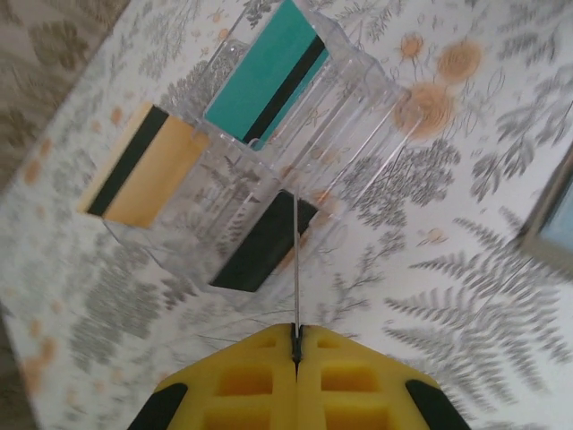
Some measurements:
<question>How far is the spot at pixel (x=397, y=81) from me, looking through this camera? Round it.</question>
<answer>~27cm.</answer>
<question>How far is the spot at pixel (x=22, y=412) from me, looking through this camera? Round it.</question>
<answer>~43cm.</answer>
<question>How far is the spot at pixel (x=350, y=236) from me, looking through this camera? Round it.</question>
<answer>~26cm.</answer>
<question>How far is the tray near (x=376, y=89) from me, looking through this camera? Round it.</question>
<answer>~27cm.</answer>
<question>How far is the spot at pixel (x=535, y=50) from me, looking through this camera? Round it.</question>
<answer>~23cm.</answer>
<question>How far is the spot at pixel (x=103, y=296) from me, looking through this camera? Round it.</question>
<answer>~37cm.</answer>
